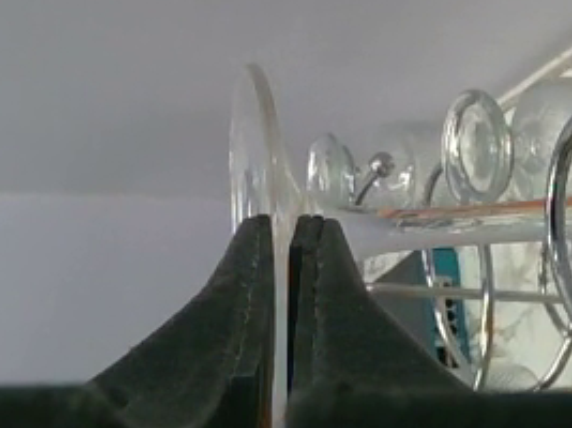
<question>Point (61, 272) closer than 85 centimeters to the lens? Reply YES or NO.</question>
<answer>NO</answer>
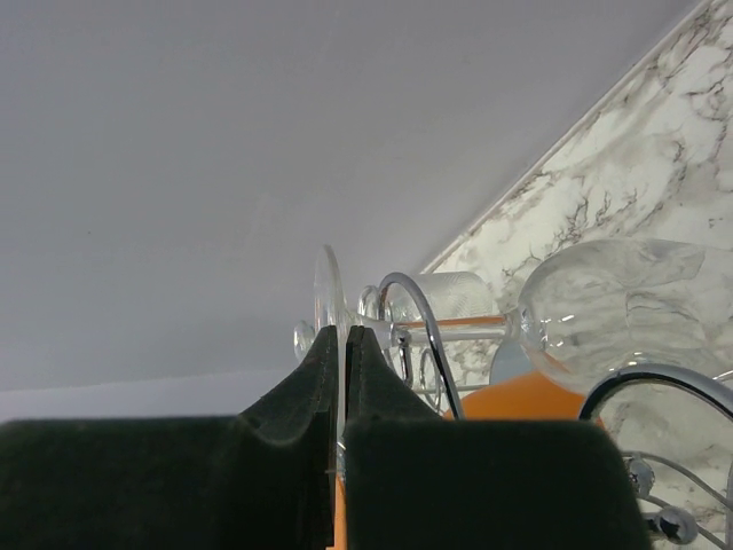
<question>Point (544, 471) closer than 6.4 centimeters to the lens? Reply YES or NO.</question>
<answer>YES</answer>
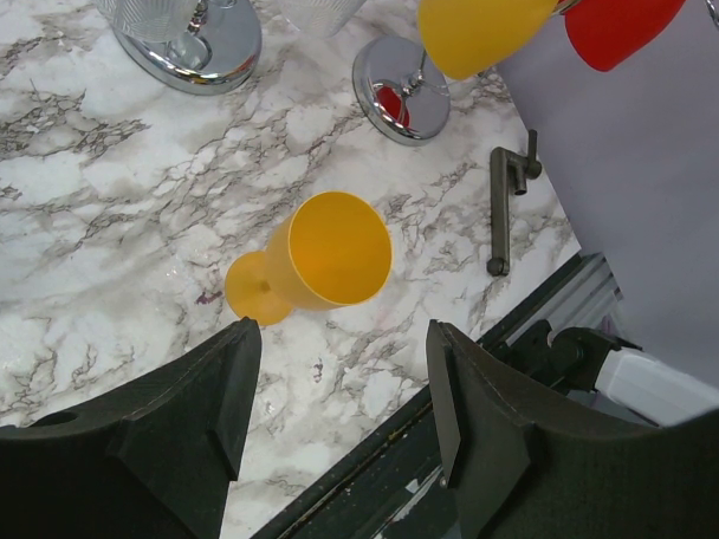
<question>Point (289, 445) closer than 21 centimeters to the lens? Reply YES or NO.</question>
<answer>NO</answer>
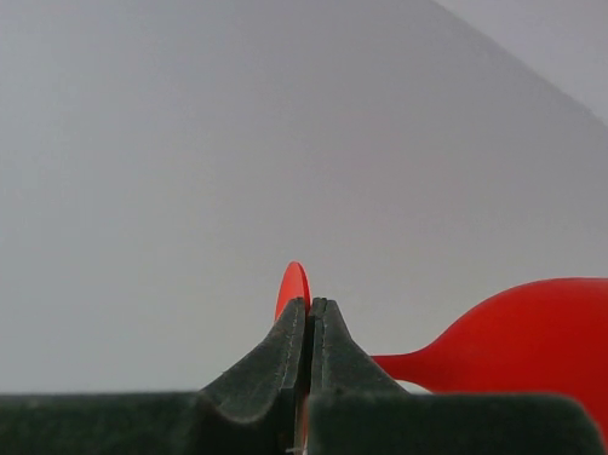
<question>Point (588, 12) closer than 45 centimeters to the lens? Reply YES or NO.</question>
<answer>YES</answer>
